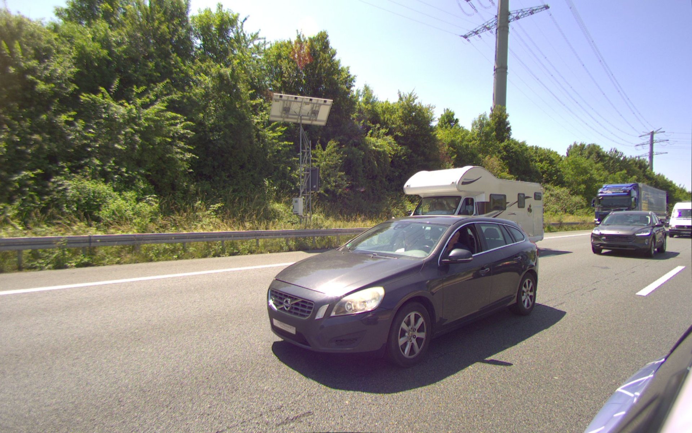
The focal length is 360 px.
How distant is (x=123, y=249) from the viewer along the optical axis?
10.8 metres

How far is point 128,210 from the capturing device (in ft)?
40.9

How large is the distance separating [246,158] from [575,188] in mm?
53901

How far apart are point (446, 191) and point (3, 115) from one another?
51.1 ft

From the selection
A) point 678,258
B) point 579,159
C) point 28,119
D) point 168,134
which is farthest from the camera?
point 579,159

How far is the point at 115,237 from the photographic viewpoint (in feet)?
34.3

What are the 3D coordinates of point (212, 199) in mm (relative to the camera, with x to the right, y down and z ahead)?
(-6064, -574, 16795)

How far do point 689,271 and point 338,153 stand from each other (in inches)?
605

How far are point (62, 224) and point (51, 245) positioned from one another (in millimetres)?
2551

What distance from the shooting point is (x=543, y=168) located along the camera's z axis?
54226 mm

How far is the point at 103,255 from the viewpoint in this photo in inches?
398

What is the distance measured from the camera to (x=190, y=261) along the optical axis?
34.7 feet

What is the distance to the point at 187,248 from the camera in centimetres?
1172

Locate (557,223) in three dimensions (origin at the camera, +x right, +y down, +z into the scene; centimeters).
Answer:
(2010, 96, 3331)

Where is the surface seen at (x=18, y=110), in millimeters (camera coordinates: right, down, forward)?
(-11995, -3649, 13303)

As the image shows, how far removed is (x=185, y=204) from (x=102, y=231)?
426 cm

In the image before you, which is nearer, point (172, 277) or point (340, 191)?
point (172, 277)

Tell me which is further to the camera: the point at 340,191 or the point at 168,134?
the point at 340,191

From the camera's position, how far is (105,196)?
1254 cm

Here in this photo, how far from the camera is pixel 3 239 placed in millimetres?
8908

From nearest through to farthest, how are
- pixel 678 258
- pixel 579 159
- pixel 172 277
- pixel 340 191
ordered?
pixel 172 277 → pixel 678 258 → pixel 340 191 → pixel 579 159

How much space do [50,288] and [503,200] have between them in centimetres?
1393
